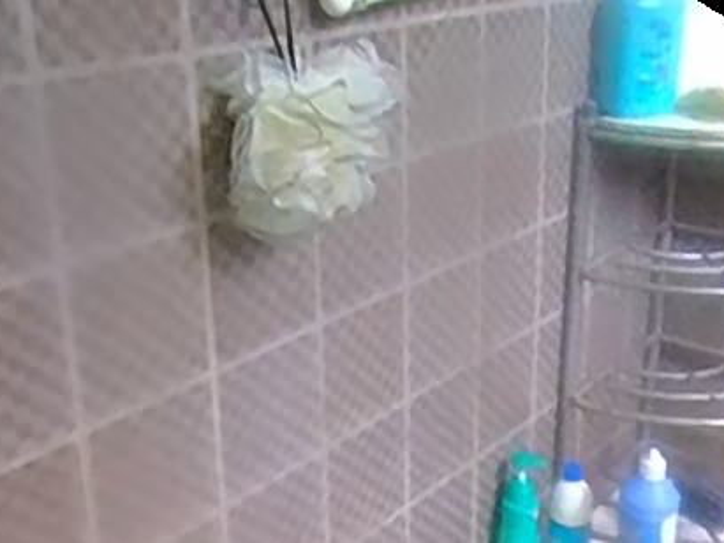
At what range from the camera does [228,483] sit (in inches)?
39.58

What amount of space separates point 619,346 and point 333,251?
0.749 metres

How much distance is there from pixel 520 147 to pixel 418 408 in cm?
35.3

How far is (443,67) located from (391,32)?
9.8cm

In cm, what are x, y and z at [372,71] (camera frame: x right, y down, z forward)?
(0.9, -16.6, 83.4)

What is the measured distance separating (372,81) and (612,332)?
89.7cm

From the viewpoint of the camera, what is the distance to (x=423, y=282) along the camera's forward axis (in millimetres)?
1180

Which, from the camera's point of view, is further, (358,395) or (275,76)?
(358,395)

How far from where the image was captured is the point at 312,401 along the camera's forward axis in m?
1.066

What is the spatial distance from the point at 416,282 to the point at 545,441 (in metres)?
0.470

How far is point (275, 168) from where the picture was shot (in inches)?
32.13

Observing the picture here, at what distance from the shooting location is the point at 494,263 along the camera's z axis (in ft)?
4.257

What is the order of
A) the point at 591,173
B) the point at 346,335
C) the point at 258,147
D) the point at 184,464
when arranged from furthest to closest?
the point at 591,173, the point at 346,335, the point at 184,464, the point at 258,147

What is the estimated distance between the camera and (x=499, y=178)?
4.121ft

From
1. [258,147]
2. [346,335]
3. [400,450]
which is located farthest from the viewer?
[400,450]

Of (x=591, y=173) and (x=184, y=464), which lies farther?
(x=591, y=173)

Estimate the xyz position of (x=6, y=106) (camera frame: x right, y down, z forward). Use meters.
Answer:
(-0.248, -0.115, 0.700)

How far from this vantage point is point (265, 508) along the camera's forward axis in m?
1.049

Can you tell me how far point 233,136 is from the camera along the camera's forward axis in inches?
33.32

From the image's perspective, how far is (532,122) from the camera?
1.286m

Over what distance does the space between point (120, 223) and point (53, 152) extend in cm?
8.3

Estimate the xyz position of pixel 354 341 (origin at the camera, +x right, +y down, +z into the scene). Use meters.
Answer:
(-0.008, 0.076, 1.106)
